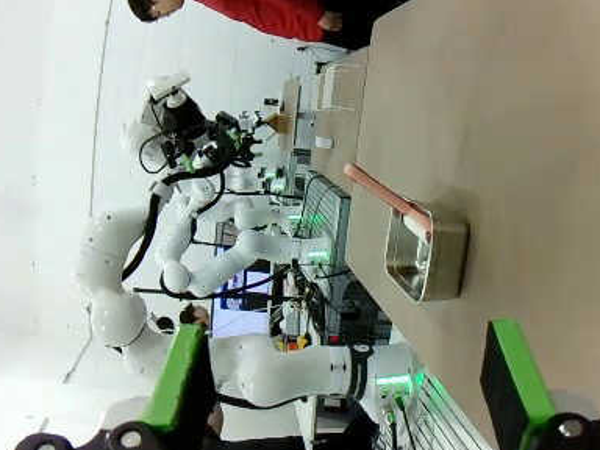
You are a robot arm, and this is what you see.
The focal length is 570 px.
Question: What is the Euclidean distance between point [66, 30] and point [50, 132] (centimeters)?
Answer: ~79.6 centimeters

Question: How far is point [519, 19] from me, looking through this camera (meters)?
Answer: Approximately 0.608 meters.

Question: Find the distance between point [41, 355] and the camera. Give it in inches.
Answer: Its depth is about 170.8 inches.

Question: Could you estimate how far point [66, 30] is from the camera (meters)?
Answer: About 3.969 meters from the camera.

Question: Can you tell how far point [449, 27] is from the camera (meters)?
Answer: I'd say 0.828 meters.

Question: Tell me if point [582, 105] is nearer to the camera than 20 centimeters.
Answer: No.

